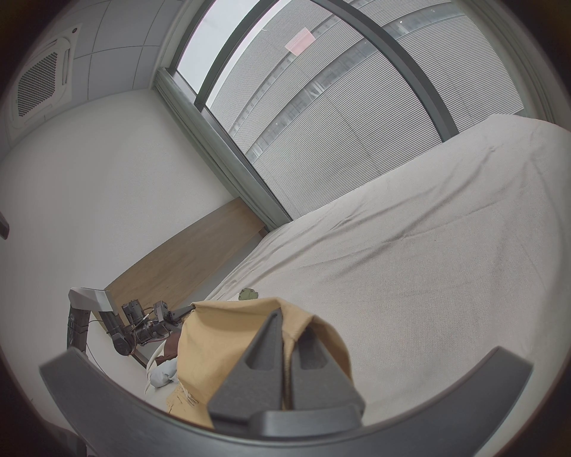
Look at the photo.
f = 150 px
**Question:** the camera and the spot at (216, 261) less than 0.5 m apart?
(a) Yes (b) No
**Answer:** (b) No

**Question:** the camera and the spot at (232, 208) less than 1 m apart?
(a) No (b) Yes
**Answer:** (a) No

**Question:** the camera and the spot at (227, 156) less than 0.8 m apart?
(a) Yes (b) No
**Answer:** (b) No

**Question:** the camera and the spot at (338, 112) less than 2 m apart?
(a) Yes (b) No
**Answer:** (a) Yes

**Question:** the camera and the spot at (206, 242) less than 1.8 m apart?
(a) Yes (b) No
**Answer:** (a) Yes

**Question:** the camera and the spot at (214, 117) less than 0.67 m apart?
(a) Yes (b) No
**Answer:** (b) No

